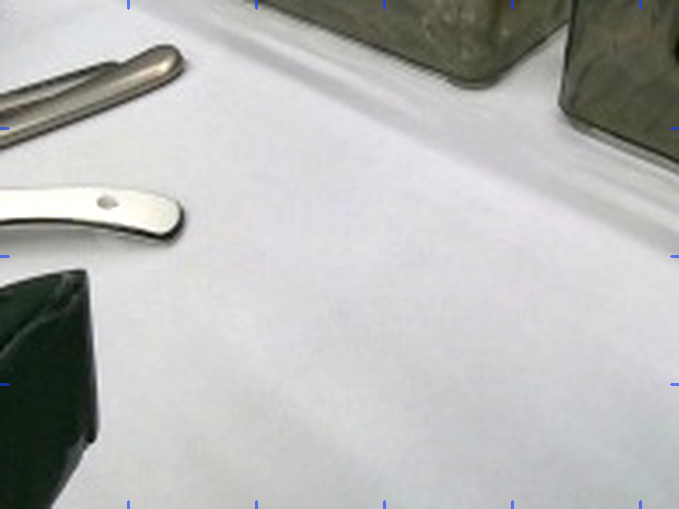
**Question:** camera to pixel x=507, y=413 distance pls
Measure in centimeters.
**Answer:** 16.8

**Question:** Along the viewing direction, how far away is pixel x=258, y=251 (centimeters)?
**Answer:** 21.1

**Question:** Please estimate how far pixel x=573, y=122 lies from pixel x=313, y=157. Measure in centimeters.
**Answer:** 8.3

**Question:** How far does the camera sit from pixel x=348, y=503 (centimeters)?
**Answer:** 15.8

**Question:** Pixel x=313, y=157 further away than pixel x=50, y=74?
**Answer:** no

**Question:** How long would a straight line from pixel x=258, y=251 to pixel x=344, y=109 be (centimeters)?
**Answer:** 6.8

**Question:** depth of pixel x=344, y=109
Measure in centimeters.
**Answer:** 25.3

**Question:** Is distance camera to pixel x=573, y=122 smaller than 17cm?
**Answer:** no

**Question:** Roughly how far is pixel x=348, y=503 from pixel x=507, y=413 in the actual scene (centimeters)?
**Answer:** 4.1

